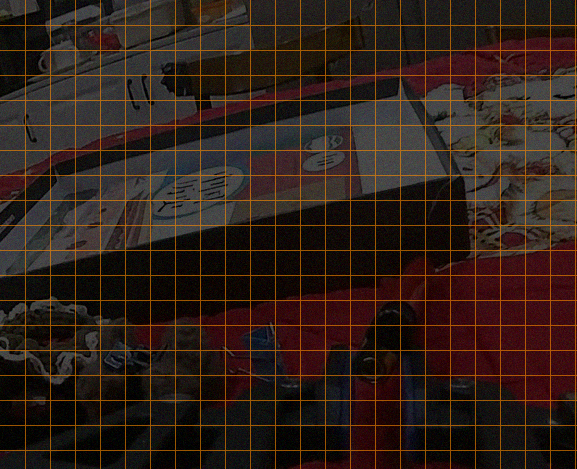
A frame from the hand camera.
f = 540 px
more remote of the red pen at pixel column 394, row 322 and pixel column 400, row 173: Pixel column 400, row 173
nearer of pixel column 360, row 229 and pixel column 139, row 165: Pixel column 360, row 229
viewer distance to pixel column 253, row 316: 25.6 cm
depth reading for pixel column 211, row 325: 25.8 cm
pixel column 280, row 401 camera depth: 9.5 cm
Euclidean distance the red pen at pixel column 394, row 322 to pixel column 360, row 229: 10.1 cm
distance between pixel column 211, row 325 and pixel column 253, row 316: 2.1 cm
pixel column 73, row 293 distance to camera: 26.7 cm
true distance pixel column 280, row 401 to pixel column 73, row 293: 20.4 cm
